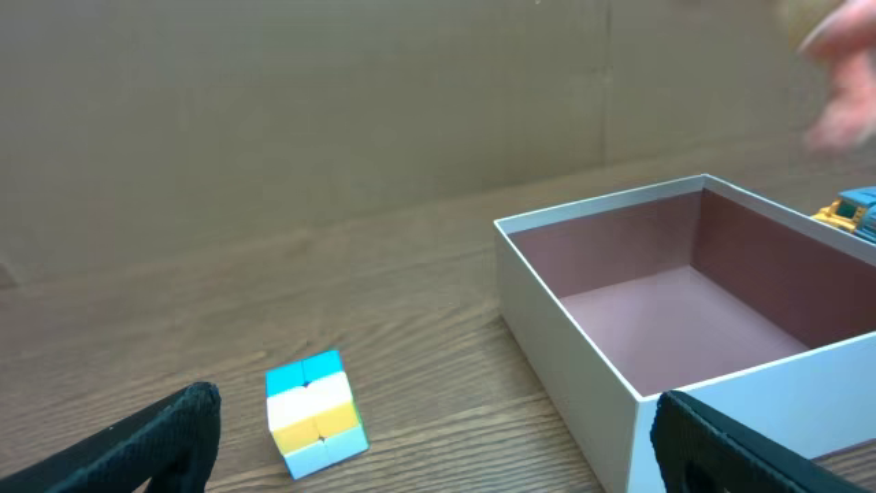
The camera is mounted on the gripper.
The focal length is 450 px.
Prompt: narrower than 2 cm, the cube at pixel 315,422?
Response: No

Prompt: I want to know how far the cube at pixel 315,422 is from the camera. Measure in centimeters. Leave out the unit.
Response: 26

